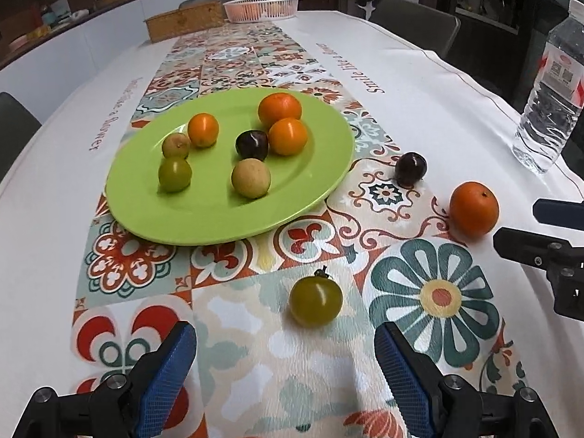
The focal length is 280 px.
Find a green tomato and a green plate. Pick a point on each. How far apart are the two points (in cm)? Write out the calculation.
Green tomato: pixel (316, 300), depth ≈ 13.7 cm
Green plate: pixel (150, 210), depth ≈ 19.1 cm
Gap in the image plane ≈ 12.7 cm
Depth gap = 19.1 - 13.7 = 5.4 cm
Total distance = √(gap in the image plane² + depth gap²) = √(12.7² + 5.4²) = 13.8 cm
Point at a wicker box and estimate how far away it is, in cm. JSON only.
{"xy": [185, 24], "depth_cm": 64.8}
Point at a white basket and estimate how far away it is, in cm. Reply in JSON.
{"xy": [263, 9], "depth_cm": 65.0}
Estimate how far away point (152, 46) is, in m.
0.640
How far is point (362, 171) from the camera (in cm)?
21.9
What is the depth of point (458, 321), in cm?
14.4
